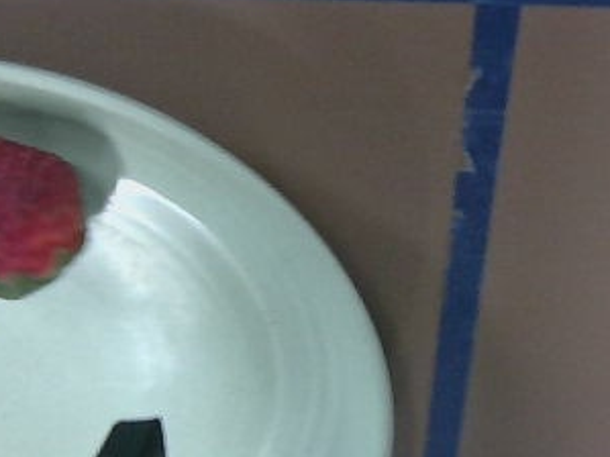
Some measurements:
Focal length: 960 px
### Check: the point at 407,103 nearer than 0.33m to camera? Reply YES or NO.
YES

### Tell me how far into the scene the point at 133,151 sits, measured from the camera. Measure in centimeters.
~21cm

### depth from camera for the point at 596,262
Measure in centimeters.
~23cm

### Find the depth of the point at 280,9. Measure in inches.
~8in

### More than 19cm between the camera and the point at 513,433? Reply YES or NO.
YES

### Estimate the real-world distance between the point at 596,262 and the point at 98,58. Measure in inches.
~5in

